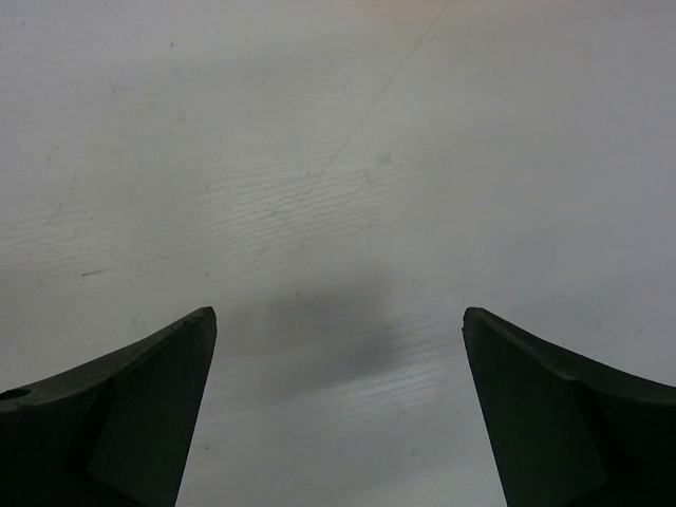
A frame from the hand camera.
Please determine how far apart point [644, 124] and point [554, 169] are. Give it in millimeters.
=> I get 59 millimeters.
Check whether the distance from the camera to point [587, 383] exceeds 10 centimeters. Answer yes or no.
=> No
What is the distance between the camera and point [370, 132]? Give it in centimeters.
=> Approximately 20.5 centimeters.
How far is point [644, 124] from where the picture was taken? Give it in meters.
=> Depth: 0.223 meters.
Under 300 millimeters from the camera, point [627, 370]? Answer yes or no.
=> Yes
